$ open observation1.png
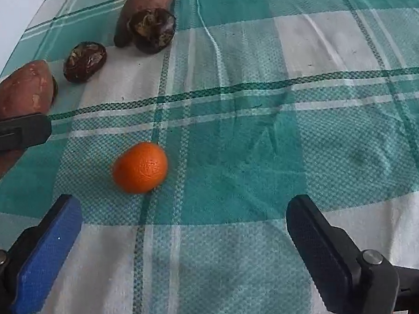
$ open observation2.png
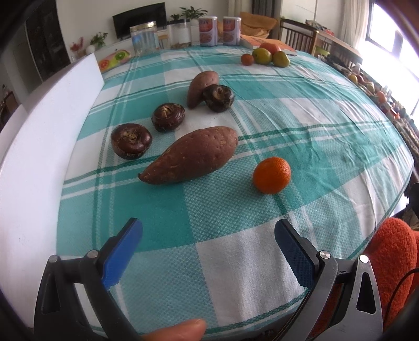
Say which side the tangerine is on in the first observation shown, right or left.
left

